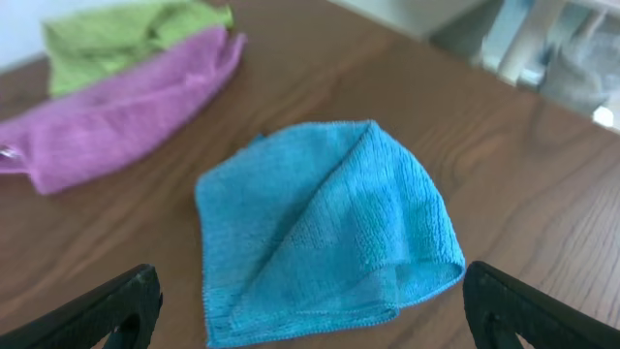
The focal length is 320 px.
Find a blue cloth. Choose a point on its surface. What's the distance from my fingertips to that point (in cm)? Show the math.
Where the fingertips would meet: pixel (306, 288), depth: about 9.5 cm
Blue cloth: pixel (332, 250), depth: about 25.4 cm
Forward = object depth - fingertip depth = 25.4 - 9.5 = 15.9 cm
Right of the fingertips: about 2.1 cm
Down from the fingertips: about 2.8 cm
Straight-line distance = sqrt(forward^2 + right^2 + down^2) = sqrt(15.9^2 + 2.1^2 + 2.8^2) = 16.3 cm
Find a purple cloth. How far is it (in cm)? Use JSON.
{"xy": [93, 130], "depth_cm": 30.0}
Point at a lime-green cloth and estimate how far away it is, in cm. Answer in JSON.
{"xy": [100, 40], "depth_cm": 37.3}
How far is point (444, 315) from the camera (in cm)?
23.6
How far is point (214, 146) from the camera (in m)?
0.33
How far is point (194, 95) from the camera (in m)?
0.35
